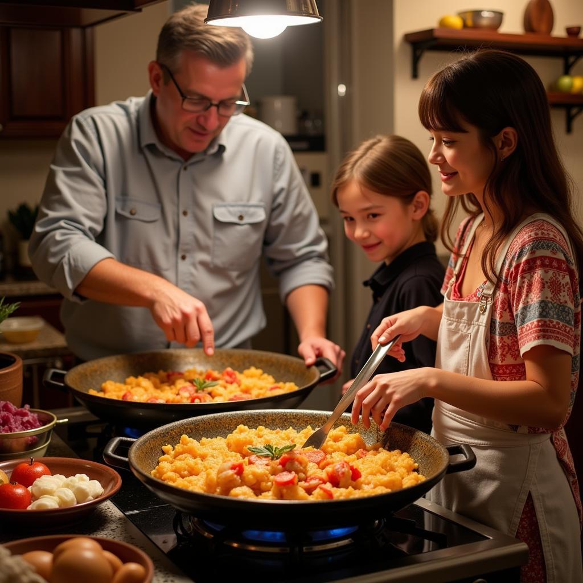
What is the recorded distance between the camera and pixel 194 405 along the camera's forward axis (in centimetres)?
150

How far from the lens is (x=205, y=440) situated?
4.63 ft

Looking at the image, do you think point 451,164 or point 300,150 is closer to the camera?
point 451,164

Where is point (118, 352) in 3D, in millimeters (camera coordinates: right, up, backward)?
(-517, -182, -2326)

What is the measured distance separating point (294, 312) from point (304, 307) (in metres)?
0.05

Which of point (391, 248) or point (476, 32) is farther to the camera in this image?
point (476, 32)

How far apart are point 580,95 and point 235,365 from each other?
2.87 metres

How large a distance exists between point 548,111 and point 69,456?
1.17 meters

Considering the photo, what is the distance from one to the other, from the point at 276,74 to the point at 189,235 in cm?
311

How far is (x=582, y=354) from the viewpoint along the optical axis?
7.07 feet

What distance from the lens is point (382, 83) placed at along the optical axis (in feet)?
13.1

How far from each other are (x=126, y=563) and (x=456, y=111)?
3.15ft

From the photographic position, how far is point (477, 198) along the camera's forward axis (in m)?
1.54

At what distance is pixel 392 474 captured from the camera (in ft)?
4.06

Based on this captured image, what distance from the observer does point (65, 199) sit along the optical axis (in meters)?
2.19

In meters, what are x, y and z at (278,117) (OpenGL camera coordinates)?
(-0.08, 1.06, -4.74)

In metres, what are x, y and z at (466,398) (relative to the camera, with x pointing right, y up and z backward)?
(0.30, -0.18, -1.33)

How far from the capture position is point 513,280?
4.58 feet

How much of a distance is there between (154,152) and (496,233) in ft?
4.00

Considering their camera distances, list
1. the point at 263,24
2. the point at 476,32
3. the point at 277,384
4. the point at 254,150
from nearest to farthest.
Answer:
the point at 263,24 < the point at 277,384 < the point at 254,150 < the point at 476,32

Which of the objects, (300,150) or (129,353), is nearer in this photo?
(129,353)

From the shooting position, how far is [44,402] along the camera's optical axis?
367 centimetres

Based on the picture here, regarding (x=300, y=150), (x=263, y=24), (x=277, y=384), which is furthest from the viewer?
(x=300, y=150)
